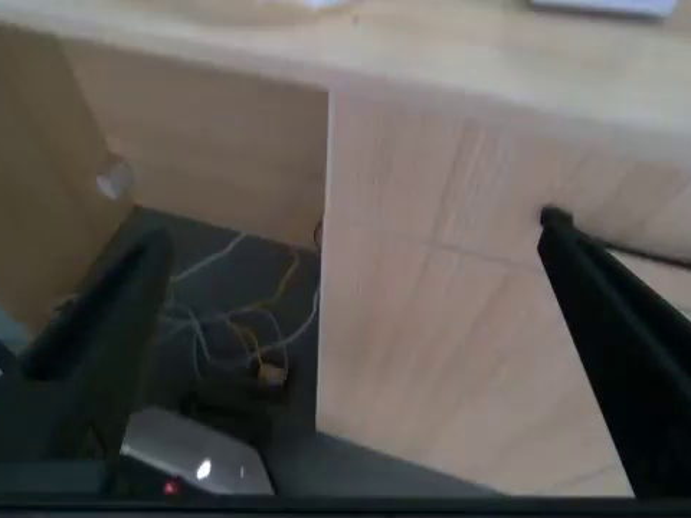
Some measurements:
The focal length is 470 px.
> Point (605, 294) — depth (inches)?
It's about 3.9in away.
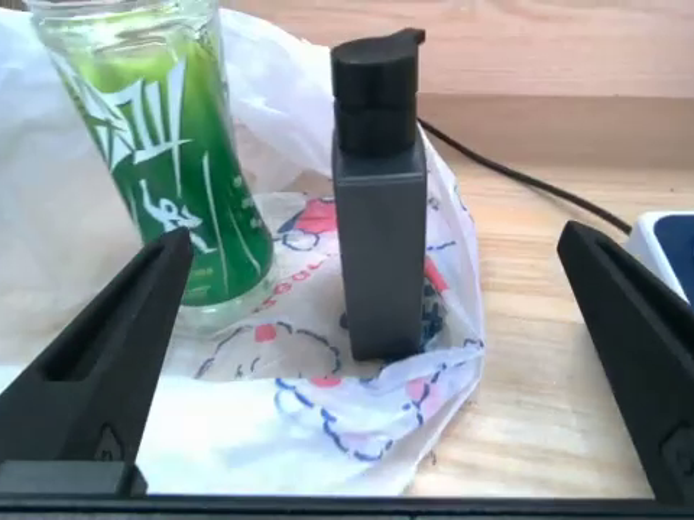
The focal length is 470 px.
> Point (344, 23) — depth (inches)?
It's about 17.6in away.
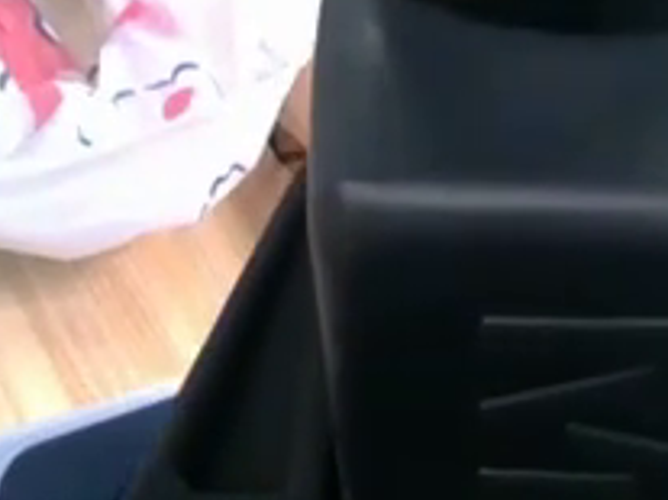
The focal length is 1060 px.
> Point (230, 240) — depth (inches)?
It's about 14.7in away.
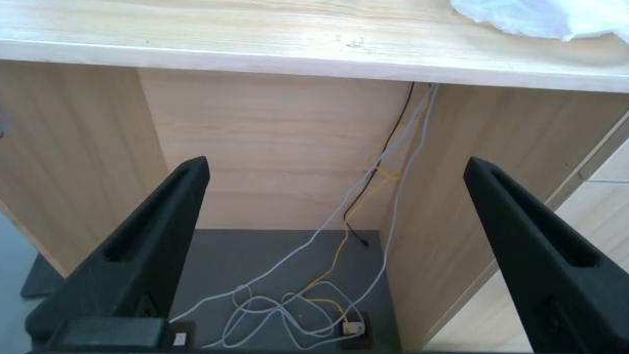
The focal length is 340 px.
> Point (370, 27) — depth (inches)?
It's about 14.6in away.
